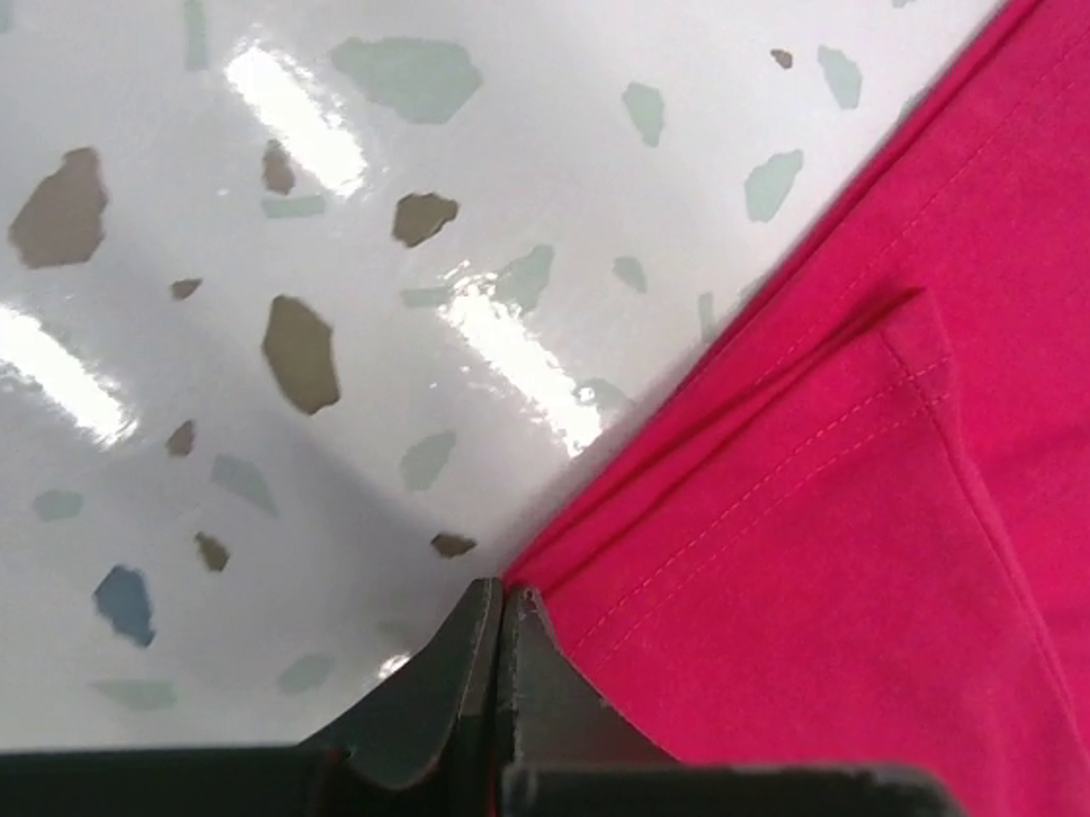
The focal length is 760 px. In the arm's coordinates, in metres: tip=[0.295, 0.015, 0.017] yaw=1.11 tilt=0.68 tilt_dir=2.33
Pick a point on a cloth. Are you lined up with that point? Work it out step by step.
Cloth: at (874, 544)
Spot straight below the gripper: (496, 585)
Error right in the image ≈ 0.088 m
Error up in the image ≈ 0.003 m
Image right, in the arm's axes = (cos(yaw), sin(yaw)) = (cos(1.11), sin(1.11)) = (0.445, 0.896)
Image up, in the arm's axes = (-sin(yaw), cos(yaw)) = (-0.896, 0.445)
Move = error right × image right + error up × image up = 0.088 × (0.445, 0.896) + 0.003 × (-0.896, 0.445) = (0.036, 0.080) m
Goal = tip + move = (0.295, 0.015) + (0.036, 0.080) = (0.331, 0.095) m
Length of the move = √(0.036² + 0.080²) = 0.088 m
Lined up (within 0.02 m)? 0.088 ≥ 0.02, so no
